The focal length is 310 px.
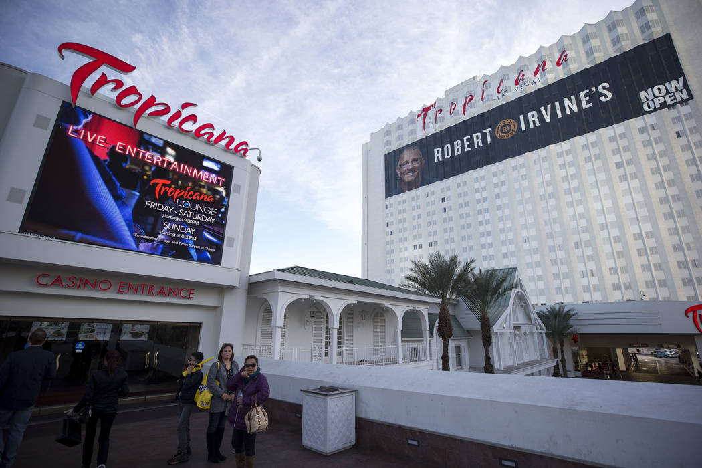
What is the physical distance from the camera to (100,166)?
10234 millimetres

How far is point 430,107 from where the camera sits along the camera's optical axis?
78.6 m

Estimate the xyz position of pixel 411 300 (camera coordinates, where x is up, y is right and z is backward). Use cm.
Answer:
(-388, 353, -1834)

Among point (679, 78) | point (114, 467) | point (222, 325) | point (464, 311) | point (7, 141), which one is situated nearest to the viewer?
point (114, 467)

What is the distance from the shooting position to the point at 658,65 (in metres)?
55.2

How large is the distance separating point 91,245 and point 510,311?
2676 centimetres

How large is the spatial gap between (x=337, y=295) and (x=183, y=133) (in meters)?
9.35

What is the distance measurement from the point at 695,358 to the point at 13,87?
177 feet

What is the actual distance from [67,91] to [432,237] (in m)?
73.6

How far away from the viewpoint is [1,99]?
30.2ft

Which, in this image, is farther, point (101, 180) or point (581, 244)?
point (581, 244)

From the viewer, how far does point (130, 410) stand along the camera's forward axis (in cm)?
927

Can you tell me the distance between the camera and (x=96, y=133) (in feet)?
33.9

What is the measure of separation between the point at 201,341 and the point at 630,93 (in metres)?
78.5

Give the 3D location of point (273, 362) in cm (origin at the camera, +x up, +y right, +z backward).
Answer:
(-363, -220, -888)

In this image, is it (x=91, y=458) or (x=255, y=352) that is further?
(x=255, y=352)

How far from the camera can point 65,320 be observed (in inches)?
384

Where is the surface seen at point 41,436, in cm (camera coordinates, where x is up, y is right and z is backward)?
(-435, -666, -677)

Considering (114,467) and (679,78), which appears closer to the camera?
(114,467)

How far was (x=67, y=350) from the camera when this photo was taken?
32.1 ft

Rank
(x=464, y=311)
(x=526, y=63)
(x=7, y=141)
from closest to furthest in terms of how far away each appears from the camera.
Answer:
(x=7, y=141)
(x=464, y=311)
(x=526, y=63)

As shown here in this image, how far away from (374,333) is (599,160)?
227 ft

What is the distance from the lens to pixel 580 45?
66250 mm
